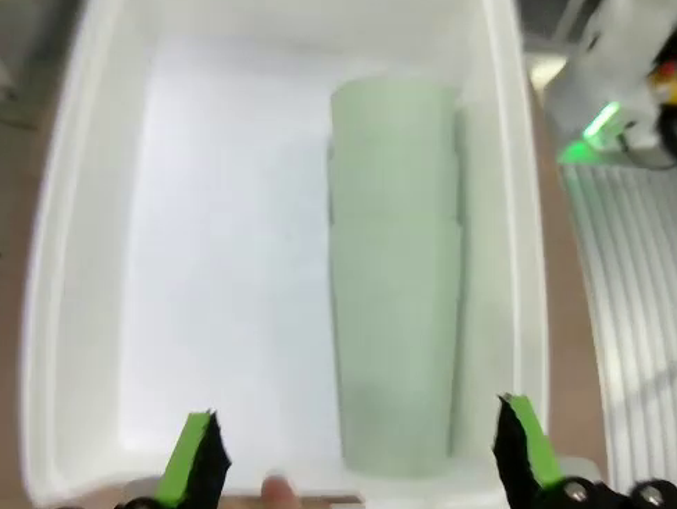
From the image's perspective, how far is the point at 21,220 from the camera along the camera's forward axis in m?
0.463

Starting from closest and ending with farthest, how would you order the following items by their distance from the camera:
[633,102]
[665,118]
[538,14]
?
[633,102] < [665,118] < [538,14]

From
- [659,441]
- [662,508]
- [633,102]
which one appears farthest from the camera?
[633,102]

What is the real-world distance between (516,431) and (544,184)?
47.4 centimetres

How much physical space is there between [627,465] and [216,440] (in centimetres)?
60.8

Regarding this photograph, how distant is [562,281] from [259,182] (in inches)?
12.53

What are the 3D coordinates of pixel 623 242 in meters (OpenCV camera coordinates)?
(0.428, -0.023, 0.674)

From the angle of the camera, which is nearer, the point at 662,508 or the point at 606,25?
the point at 662,508

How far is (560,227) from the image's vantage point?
51.1 cm

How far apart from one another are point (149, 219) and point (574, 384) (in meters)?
0.404

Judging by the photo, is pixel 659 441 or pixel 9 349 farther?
pixel 659 441

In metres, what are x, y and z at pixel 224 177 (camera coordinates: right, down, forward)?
(-0.086, -0.059, 0.373)

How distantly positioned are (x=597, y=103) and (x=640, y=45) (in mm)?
127

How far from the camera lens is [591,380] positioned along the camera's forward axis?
0.436 metres

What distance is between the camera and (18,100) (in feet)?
5.534

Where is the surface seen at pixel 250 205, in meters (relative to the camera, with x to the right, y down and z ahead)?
(-0.065, -0.037, 0.371)

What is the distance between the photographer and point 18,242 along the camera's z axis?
45.2 cm

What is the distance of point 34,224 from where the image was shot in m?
0.464

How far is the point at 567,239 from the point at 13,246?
588 millimetres

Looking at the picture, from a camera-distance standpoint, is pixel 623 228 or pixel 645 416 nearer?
pixel 645 416

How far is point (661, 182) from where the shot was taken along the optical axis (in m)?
0.735

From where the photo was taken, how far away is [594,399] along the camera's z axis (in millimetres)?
428

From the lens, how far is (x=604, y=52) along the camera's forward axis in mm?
625
